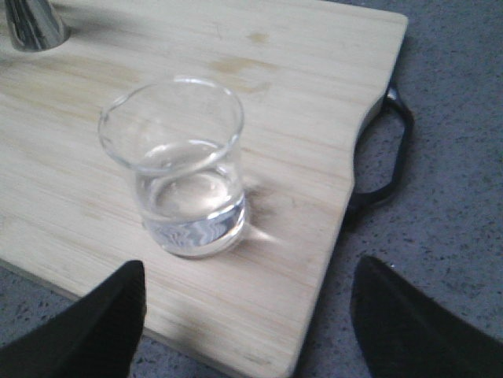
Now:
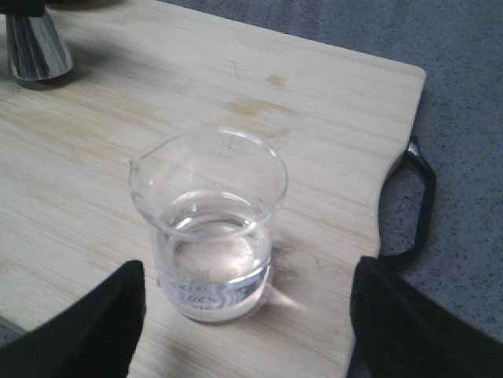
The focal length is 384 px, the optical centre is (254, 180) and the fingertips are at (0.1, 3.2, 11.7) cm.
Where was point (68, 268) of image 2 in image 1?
[64, 218]
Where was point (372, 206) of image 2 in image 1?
[348, 149]
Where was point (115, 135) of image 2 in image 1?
[103, 100]
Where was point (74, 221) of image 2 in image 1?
[67, 178]
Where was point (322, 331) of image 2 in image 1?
[296, 260]
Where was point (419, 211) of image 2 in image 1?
[397, 152]
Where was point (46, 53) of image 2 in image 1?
[42, 26]
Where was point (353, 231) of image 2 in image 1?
[328, 173]
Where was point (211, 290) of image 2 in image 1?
[188, 225]
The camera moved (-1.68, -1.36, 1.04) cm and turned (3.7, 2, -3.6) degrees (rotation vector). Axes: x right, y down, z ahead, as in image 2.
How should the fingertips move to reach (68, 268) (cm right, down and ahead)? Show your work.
Match in image 1: (64, 218)
Lens distortion: small
Corrected for the turn = (64, 218) rotated by (-3.7, -2, 3.6) degrees = (43, 231)
Disparity in y = 231 - 268 = -37 px
Pixels from centre = 231 - 180 = 51 px
Depth = (focal length * move down - pixels from centre * move ahead) / disparity = (384 * (-1.36) - 51 * 1.04) / (-37) = (-522.24 - 53.04) / (-37) = -575.28 / (-37) = 15.5 cm
Right of the camera = (x - centre x) * depth / focal length = (68 - 254) * 15.5 / 384 = -7.5 cm
Down from the camera = (y - centre y) * depth / focal length = (268 - 180) * 15.5 / 384 = 3.6 cm
Offset = (right, down, depth) - fingertips = (-7.5, 3.6, 15.5) - (0.1, 3.2, 11.7) = (-7.6, 0.4, 3.8) cm
Is that point where the fingertips would close? no
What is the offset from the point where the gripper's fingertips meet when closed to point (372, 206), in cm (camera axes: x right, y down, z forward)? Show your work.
Match in image 1: (348, 149)
Lens distortion: small
Corrected for the turn = (348, 149) rotated by (-3.7, -2, 3.6) degrees = (335, 179)
Disparity in x = 335 - 372 = -37 px
Pixels from centre = 335 - 254 = 81 px
Depth = (focal length * move right - pixels from centre * move ahead) / disparity = (384 * (-1.68) - 81 * 1.04) / (-37) = (-645.12 - 84.24) / (-37) = -729.36 / (-37) = 19.7 cm
Right of the camera = (x - centre x) * depth / focal length = (372 - 254) * 19.7 / 384 = 6.1 cm
Down from the camera = (y - centre y) * depth / focal length = (206 - 180) * 19.7 / 384 = 1.3 cm
Offset = (right, down, depth) - fingertips = (6.1, 1.3, 19.7) - (0.1, 3.2, 11.7) = (6.0, -1.9, 8.0) cm
Is that point where the fingertips would close? no
